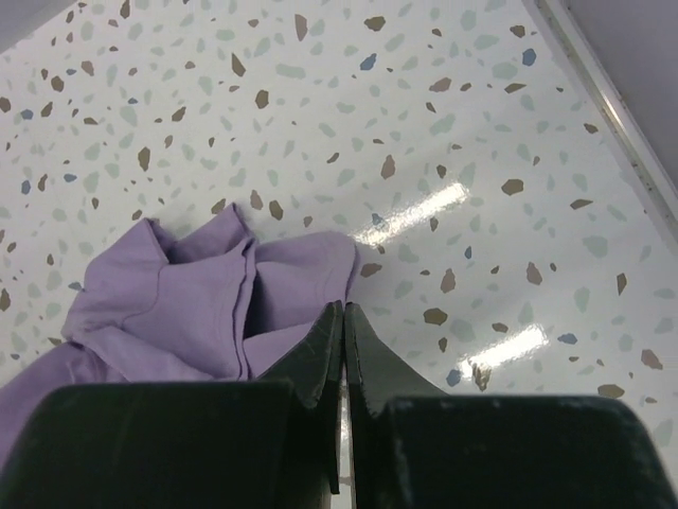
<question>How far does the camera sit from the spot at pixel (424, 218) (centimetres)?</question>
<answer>38.5cm.</answer>
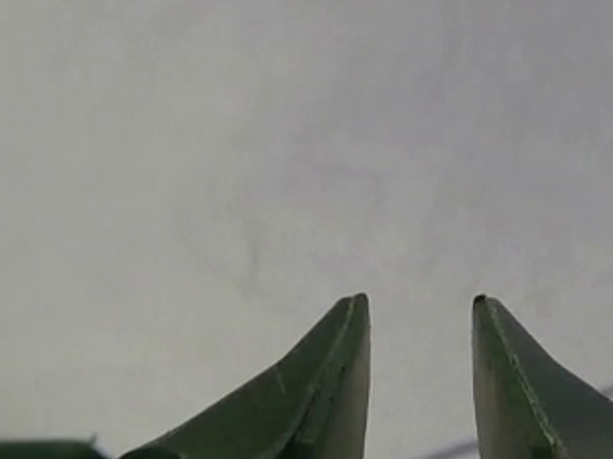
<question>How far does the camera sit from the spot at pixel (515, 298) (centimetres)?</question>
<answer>27.7cm.</answer>
